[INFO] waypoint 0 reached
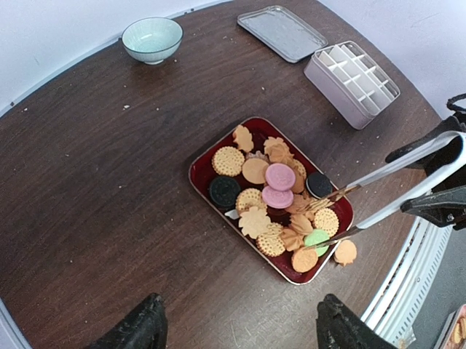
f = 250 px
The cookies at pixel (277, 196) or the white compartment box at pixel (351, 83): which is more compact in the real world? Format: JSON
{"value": "cookies"}
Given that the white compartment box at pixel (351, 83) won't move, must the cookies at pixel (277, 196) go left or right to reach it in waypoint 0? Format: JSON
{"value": "right"}
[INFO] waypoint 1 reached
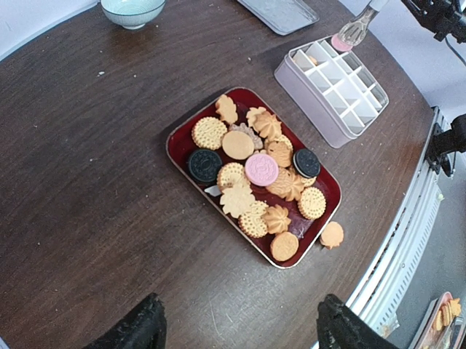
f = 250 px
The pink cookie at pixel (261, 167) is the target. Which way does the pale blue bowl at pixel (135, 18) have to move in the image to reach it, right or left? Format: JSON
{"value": "right"}
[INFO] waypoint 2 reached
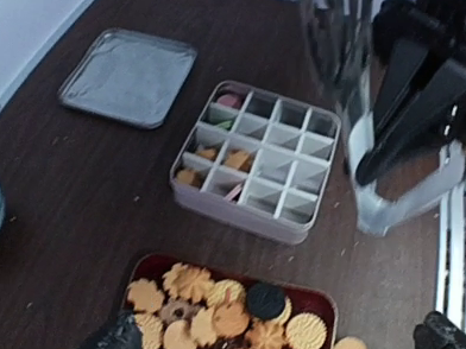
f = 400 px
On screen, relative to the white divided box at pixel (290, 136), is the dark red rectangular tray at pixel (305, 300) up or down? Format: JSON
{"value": "down"}
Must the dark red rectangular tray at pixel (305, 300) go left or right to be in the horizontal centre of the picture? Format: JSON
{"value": "left"}
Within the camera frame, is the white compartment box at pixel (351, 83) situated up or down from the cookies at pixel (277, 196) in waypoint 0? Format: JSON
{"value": "up"}
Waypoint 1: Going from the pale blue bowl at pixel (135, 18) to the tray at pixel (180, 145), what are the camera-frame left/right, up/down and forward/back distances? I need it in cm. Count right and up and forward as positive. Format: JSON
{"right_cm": 8.2, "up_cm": -20.3, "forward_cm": 2.0}
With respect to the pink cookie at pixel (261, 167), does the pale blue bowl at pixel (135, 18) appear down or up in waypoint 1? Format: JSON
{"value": "up"}
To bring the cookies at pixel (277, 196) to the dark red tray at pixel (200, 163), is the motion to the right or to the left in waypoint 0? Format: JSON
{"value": "left"}
